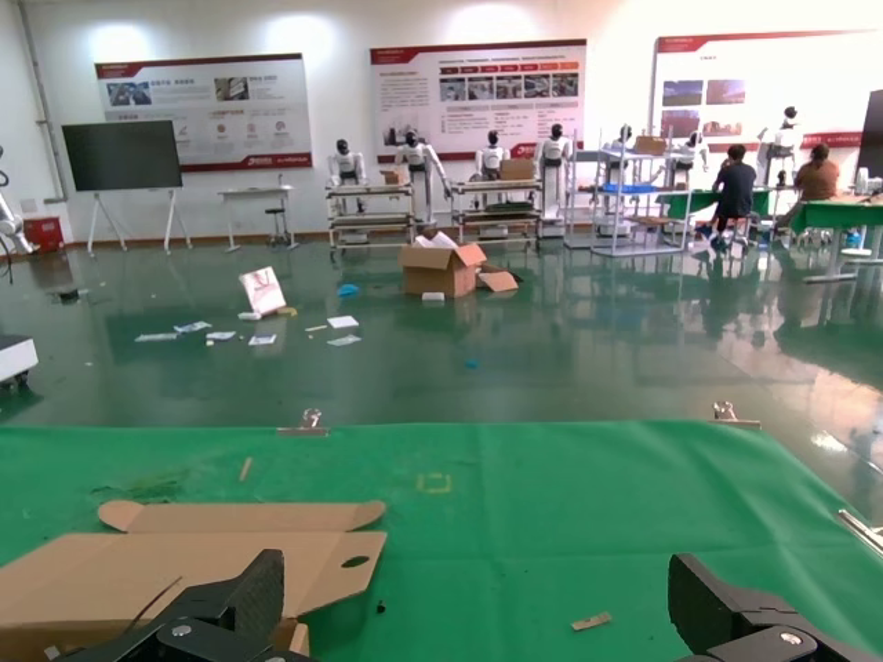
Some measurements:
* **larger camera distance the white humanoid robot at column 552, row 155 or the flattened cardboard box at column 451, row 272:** white humanoid robot
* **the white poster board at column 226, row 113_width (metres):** 1.291
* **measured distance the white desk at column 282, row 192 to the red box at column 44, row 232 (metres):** 2.793
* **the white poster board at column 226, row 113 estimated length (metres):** 2.380
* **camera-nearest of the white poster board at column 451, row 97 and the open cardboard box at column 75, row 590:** open cardboard box
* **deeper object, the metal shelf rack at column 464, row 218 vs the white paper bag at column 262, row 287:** metal shelf rack
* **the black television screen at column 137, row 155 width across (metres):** 0.748
